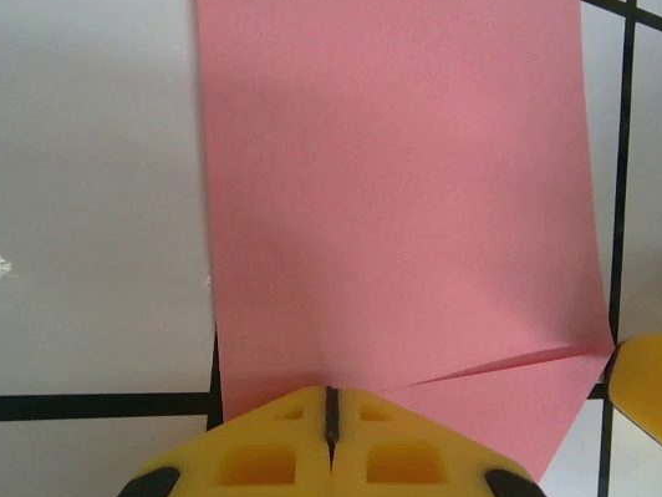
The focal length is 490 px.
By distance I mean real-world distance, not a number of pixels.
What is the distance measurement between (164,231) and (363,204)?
0.039 m

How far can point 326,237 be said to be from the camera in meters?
0.097

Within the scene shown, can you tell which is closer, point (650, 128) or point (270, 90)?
point (270, 90)

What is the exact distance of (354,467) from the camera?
0.065 meters

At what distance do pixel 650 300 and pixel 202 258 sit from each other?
4.69 inches

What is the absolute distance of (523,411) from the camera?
0.117 m

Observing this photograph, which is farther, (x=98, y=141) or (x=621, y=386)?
(x=621, y=386)

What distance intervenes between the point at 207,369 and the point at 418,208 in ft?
0.174

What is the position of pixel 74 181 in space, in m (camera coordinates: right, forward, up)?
(-0.042, 0.079, 0.011)

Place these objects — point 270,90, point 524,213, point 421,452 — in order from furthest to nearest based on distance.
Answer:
point 524,213 > point 270,90 > point 421,452

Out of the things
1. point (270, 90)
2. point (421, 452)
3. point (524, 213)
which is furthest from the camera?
point (524, 213)

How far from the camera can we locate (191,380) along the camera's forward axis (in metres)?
0.087

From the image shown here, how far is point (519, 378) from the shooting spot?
4.56 inches

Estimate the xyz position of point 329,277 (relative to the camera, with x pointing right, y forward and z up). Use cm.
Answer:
(0.0, 9.7, -0.6)

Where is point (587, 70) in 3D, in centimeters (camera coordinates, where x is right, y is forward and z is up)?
(6.5, 12.4, 4.5)

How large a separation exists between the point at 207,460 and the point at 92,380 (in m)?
0.028

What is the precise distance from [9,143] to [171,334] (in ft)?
0.131

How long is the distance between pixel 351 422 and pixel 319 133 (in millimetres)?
53

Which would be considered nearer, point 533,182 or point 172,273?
point 172,273

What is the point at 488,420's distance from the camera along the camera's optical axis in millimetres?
113

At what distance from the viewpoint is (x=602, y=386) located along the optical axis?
12.7cm

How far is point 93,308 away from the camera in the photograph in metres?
0.081

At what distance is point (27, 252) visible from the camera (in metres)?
0.077
